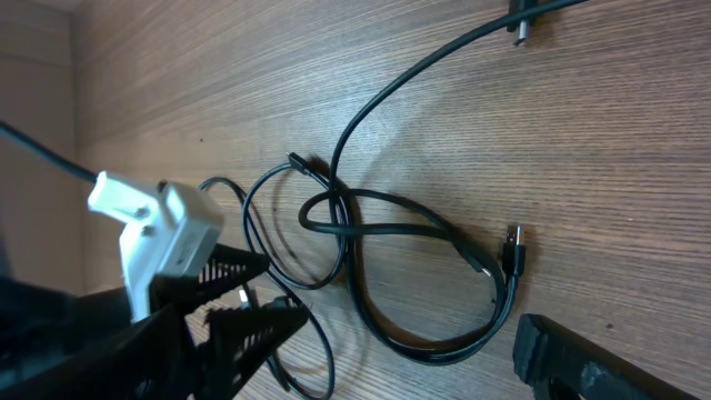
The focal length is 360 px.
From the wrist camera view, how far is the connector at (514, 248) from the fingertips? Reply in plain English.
Straight-line range from the fingertips to the connector at (514, 248): 0.171 meters.
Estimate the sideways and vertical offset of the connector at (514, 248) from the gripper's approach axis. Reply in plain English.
The sideways and vertical offset from the gripper's axis to the connector at (514, 248) is 0.103 meters right and 0.053 meters down.
